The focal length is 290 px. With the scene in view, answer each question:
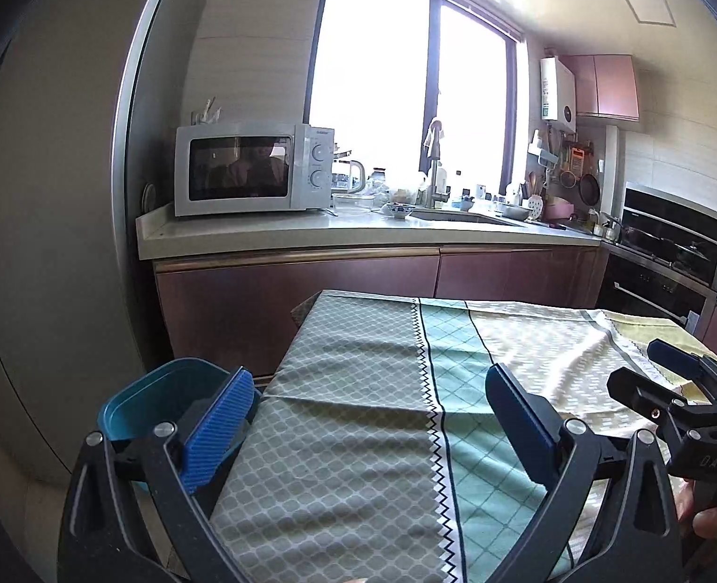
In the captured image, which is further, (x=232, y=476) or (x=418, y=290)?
(x=418, y=290)

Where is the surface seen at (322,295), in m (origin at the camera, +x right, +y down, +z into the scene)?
(-0.061, 0.006, 0.489)

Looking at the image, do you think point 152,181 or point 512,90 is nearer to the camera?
point 152,181

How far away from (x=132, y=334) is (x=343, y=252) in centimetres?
50.4

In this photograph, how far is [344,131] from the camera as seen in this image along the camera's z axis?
1.216 metres

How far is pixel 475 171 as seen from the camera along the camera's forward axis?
1630mm

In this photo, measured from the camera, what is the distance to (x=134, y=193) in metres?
0.448

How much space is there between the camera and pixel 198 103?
803 mm

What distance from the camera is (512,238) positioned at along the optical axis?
0.905 metres

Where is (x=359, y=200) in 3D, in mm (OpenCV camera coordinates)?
(3, -315, 975)

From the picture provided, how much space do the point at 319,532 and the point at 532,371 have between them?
313 mm

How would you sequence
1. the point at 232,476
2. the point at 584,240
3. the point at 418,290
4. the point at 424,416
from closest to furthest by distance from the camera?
1. the point at 232,476
2. the point at 424,416
3. the point at 418,290
4. the point at 584,240

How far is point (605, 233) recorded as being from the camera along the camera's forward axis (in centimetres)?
148.4

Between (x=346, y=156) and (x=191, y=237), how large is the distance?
762mm

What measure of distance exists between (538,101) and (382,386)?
7.270 ft

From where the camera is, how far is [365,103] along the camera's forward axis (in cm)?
119.8

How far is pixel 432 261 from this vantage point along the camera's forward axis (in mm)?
786

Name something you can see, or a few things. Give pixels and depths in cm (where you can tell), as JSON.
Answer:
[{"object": "white microwave", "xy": [253, 168], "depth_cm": 68.6}, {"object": "large window", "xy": [412, 90]}, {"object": "blue bin", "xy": [144, 400], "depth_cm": 30.3}, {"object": "pale countertop", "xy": [346, 229], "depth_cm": 64.8}, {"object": "tablecloth", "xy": [365, 452], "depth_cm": 20.9}]
